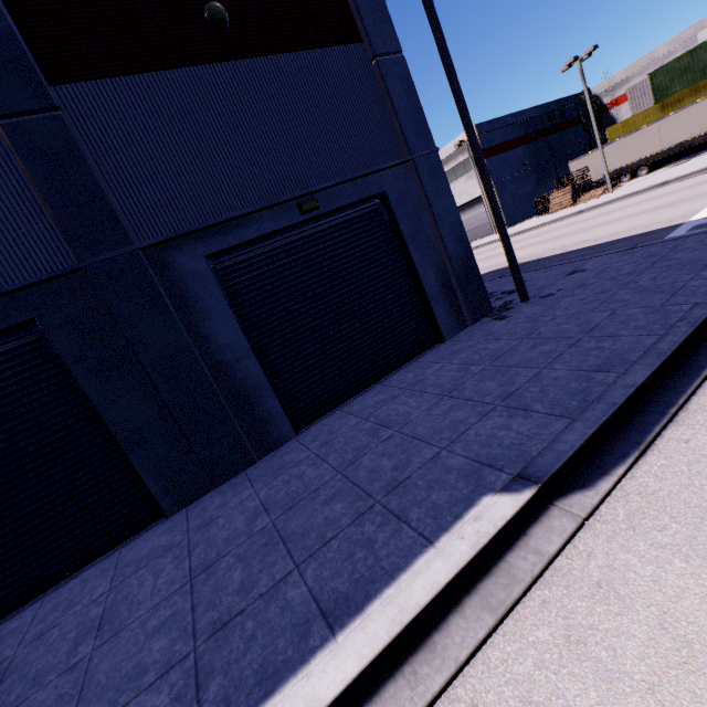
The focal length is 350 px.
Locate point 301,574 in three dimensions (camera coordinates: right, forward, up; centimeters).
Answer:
(-61, 409, -256)

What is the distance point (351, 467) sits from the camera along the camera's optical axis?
19.1ft

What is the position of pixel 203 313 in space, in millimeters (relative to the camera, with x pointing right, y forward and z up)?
(-3120, 7367, 840)

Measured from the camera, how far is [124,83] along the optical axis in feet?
22.0

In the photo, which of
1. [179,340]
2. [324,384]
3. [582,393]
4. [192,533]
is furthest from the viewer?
[324,384]

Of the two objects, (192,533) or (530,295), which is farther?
(530,295)

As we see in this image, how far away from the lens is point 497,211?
9.77 meters

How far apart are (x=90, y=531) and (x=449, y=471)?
695 centimetres

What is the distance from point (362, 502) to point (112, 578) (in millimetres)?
4477

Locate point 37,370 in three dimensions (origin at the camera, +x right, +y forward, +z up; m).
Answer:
(-5.76, 6.44, -0.31)

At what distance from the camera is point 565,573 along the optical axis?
314 cm

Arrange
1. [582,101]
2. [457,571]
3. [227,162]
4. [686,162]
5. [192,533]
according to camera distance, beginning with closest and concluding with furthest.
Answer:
[457,571]
[192,533]
[227,162]
[686,162]
[582,101]

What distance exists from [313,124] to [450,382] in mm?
6810

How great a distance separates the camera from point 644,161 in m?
29.4

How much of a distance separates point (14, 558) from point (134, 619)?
365 cm

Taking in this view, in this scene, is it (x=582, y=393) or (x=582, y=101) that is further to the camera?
(x=582, y=101)

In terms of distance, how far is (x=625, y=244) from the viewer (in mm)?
12625

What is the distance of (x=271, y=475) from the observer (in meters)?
6.81

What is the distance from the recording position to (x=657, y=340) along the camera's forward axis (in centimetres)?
544

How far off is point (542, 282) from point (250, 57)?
10.2 m

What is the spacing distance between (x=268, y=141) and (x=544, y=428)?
7.93m

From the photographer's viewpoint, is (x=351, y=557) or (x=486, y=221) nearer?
(x=351, y=557)

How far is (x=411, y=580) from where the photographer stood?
3.38 metres
